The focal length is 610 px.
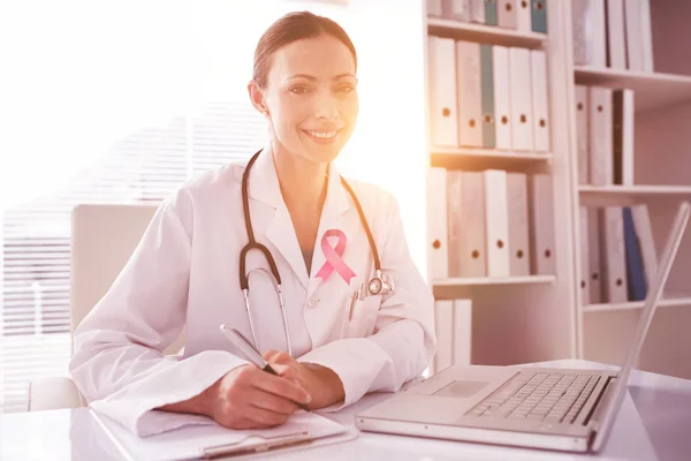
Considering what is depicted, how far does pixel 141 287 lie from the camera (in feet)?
3.44

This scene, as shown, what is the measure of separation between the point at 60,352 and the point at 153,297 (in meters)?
1.39

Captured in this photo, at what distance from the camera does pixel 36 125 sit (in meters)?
2.19

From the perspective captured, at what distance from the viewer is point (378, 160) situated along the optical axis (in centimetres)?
216

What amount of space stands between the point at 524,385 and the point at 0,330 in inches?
78.4

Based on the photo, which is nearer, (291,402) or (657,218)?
(291,402)

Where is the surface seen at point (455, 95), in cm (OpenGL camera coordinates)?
(35, 42, -191)

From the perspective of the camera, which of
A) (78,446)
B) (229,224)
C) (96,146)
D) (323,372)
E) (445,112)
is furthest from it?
(96,146)

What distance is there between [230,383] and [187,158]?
1.88 meters

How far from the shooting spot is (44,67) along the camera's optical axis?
2203 mm

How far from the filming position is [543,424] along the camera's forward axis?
611mm

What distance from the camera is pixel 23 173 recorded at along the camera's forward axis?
7.13ft

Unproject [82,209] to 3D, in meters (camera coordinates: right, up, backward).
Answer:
(-0.58, 0.05, -1.35)

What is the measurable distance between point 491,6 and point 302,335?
1372 millimetres

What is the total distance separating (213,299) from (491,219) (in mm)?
1084

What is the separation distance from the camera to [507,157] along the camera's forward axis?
204cm

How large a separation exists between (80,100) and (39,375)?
3.29ft

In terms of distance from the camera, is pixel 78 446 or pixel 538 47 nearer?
pixel 78 446

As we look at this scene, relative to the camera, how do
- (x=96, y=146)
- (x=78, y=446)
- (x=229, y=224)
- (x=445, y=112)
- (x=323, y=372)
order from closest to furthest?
(x=78, y=446)
(x=323, y=372)
(x=229, y=224)
(x=445, y=112)
(x=96, y=146)

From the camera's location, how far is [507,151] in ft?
6.49

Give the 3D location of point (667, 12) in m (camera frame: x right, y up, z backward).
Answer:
(1.36, 0.92, -2.58)

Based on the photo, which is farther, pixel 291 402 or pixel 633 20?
pixel 633 20

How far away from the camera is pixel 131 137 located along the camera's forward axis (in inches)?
92.3
